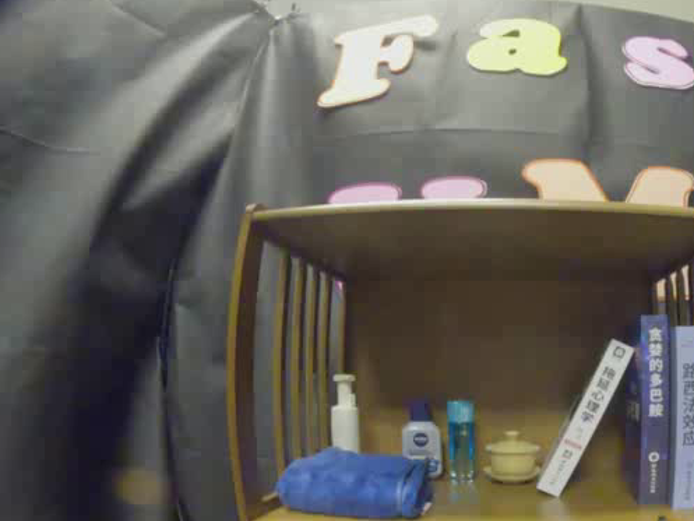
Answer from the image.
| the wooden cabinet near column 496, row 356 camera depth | 70.7 cm. |
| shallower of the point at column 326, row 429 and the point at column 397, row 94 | The point at column 326, row 429. |
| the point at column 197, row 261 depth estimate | 92.6 cm. |
